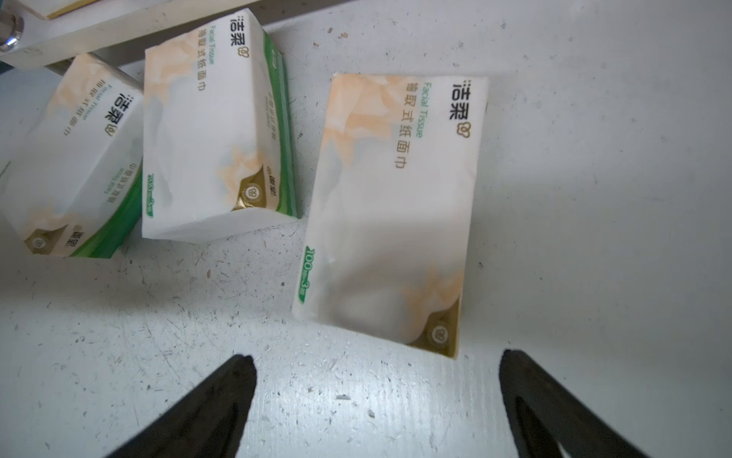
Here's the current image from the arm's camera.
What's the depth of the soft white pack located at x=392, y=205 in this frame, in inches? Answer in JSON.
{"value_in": 5.4}
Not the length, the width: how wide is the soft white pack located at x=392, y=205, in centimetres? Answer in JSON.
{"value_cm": 8.8}
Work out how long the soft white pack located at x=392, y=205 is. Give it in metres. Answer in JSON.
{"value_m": 0.135}
